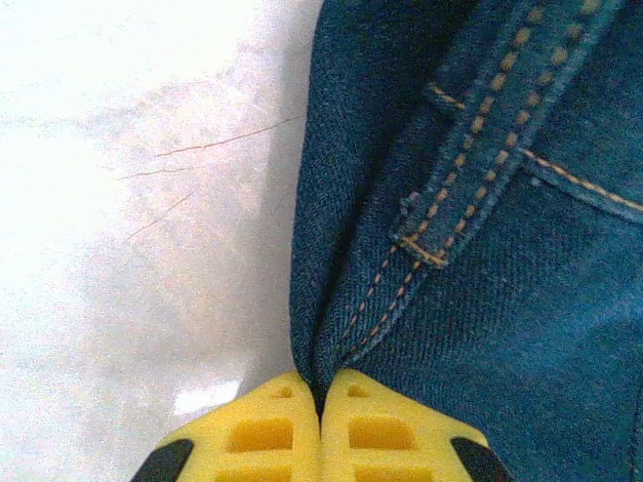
> Camera distance of the denim skirt at (487,305)? [cm] Digits only.
9.7
> In this picture, how far from the camera is point (606,422)? [cm] Digits only.
12.4
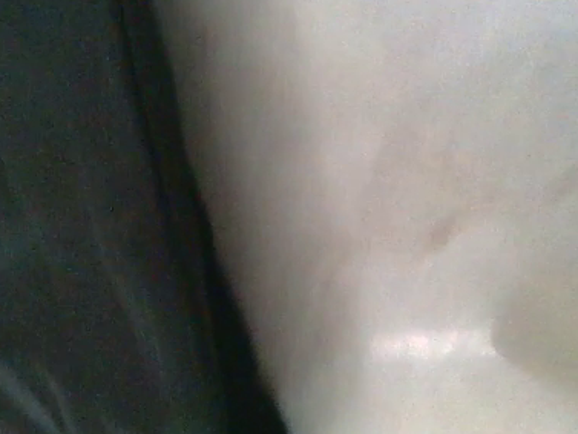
> Camera distance of point (476,344)? [cm] Digits only.
10.6
> In this picture, how far from the camera is point (16,321)? [cm] Digits only.
16.8
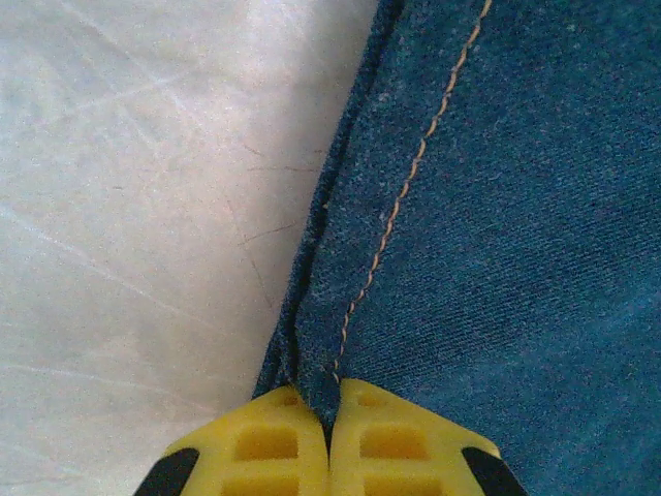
> Camera distance of the stitched hem at (351,310)? [cm] Digits only.
8.0
> In this picture, how far from the camera is point (524,270)? [cm] Digits only.
9.1
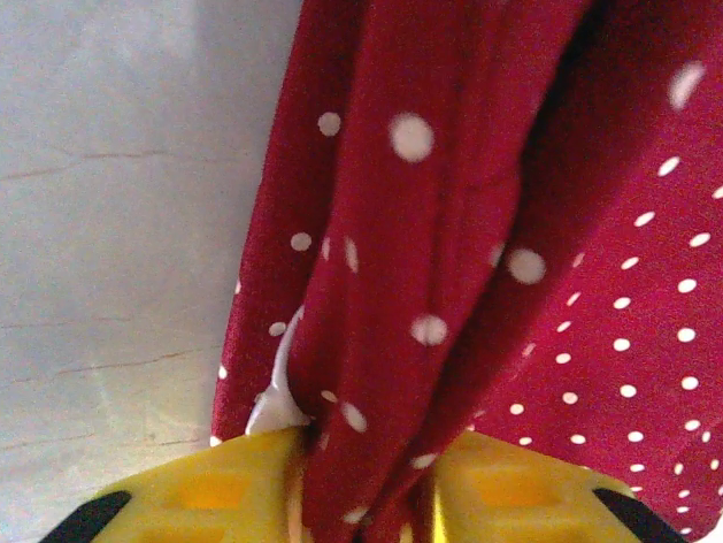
> Camera distance of point (685,321)? [cm] Digits only.
11.9
> In this picture, how far from the camera is the red skirt at (454,168)? [cm] Digits only.
5.1
